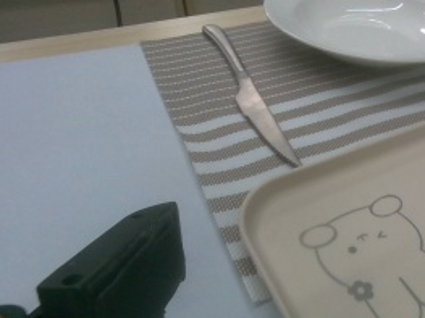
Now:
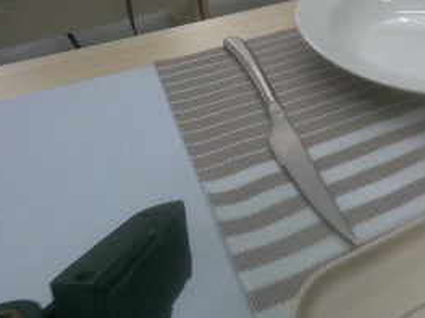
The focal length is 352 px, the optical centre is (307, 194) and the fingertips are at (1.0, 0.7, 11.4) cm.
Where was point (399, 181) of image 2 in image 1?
[344, 129]
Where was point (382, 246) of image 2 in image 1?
[321, 167]
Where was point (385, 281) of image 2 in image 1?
[323, 194]
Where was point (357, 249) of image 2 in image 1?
[300, 167]
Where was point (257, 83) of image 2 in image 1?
[229, 59]
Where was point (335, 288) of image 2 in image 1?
[280, 197]
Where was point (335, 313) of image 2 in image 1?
[279, 214]
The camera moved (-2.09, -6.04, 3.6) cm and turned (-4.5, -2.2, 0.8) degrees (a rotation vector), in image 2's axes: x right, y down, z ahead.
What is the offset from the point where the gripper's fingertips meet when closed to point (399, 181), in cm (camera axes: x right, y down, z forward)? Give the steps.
Same point in image 1: (344, 129)
Lens distortion: small
With the camera's turn undone = (344, 129) rotated by (4.5, 2.2, -0.8) degrees = (357, 99)
Shift in y = 99 - 181 = -82 px
Pixels from centre = 99 - 194 = -95 px
Depth = (focal length * move down - pixels from centre * move ahead) / shift = (352 * (-6.04) - (-95) * 3.6) / (-82) = (-2126.08 - (-342)) / (-82) = -1784.08 / (-82) = 21.8 cm
Right of the camera = (x - centre x) * depth / focal length = (399 - 307) * 21.8 / 352 = 5.7 cm
Down from the camera = (y - centre y) * depth / focal length = (181 - 194) * 21.8 / 352 = -0.8 cm
From the fingertips = (right, down, depth) - fingertips = (5.7, -0.8, 21.8) - (1.0, 0.7, 11.4) = (4.7, -1.5, 10.4) cm
Between the fingers? no
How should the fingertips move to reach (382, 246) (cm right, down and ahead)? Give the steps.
Same point in image 1: (321, 167)
Lens distortion: small
With the camera's turn undone = (321, 167) rotated by (4.5, 2.2, -0.8) degrees = (334, 139)
Shift in y = 139 - 246 = -107 px
Pixels from centre = 139 - 194 = -55 px
Depth = (focal length * move down - pixels from centre * move ahead) / shift = (352 * (-6.04) - (-55) * 3.6) / (-107) = (-2126.08 - (-198)) / (-107) = -1928.08 / (-107) = 18.0 cm
Right of the camera = (x - centre x) * depth / focal length = (382 - 307) * 18.0 / 352 = 3.8 cm
Down from the camera = (y - centre y) * depth / focal length = (246 - 194) * 18.0 / 352 = 2.7 cm
From the fingertips = (right, down, depth) - fingertips = (3.8, 2.7, 18.0) - (1.0, 0.7, 11.4) = (2.8, 2.0, 6.6) cm
Between the fingers? no
